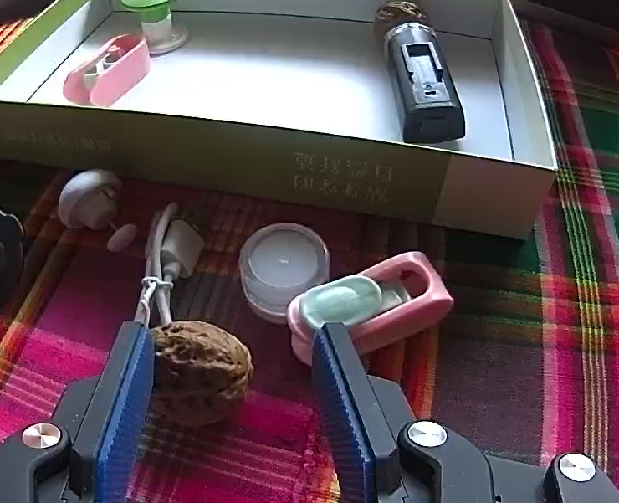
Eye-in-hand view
- pixel column 156, row 295 depth estimate (millimetres): 155
- sensor-to-pixel column 236, row 404 distance (millimetres): 144
- pixel column 335, row 308 distance from viewpoint (millimetres): 138
- pixel column 2, row 276 depth from viewpoint (millimetres): 155
- distance between pixel column 236, row 404 and pixel column 58, row 426 (millimetres): 72
- distance from pixel column 400, row 336 to pixel column 156, row 295 (millimetres): 76
- farther from lens, pixel column 58, row 426 or pixel column 400, row 336: pixel column 400, row 336
